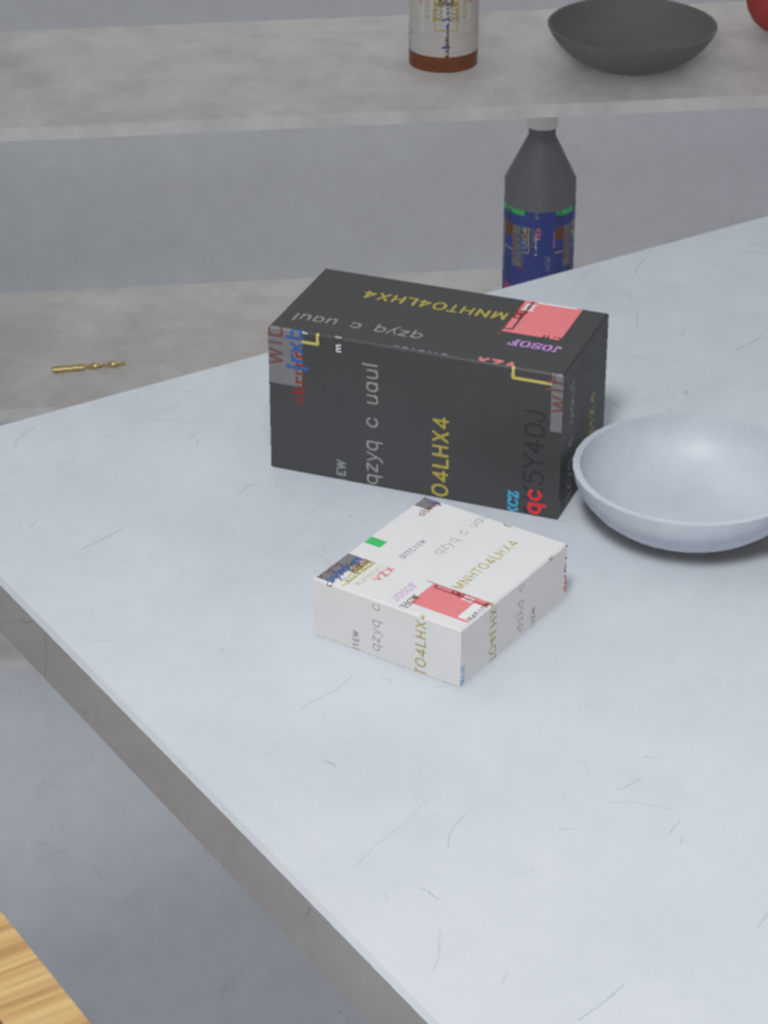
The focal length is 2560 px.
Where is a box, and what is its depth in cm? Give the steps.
Pixel: (436, 390)
Opposite edges: (269, 366), (603, 419)
Size in pixels = √((603 - 269)² + (419 - 366)²) = 338 px
Actual size ≈ 15.5 cm
Depth = focal length × actual size / size in pixels = 2560 × 15.5 / 338 = 117.4 cm
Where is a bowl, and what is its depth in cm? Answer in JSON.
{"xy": [678, 480], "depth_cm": 115.8}
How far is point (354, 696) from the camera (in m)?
1.014
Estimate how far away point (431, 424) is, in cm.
113.6
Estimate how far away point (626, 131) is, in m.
3.728
